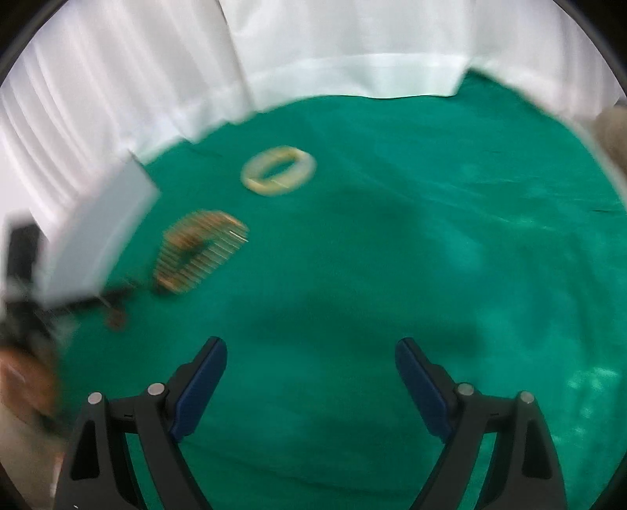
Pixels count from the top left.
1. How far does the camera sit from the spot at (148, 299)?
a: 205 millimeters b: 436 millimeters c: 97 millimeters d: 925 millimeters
a
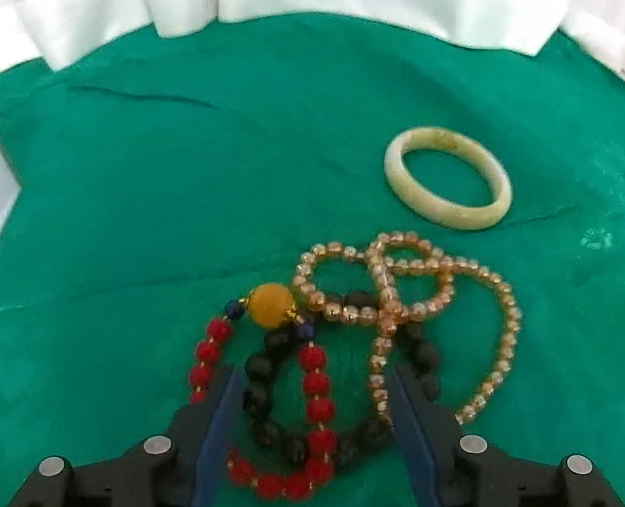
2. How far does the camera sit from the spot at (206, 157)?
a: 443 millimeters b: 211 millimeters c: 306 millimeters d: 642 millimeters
b
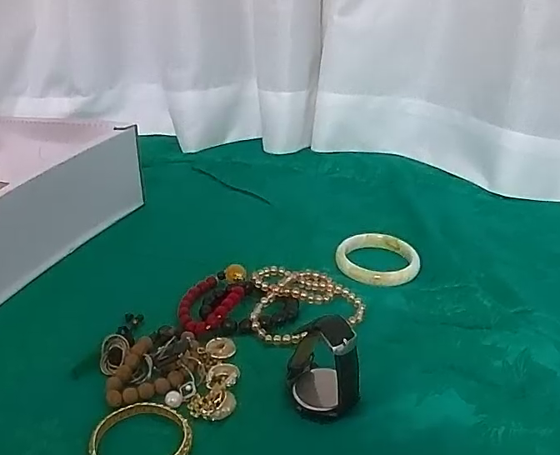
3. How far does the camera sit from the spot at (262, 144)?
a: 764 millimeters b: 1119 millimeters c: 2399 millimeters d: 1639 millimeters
a
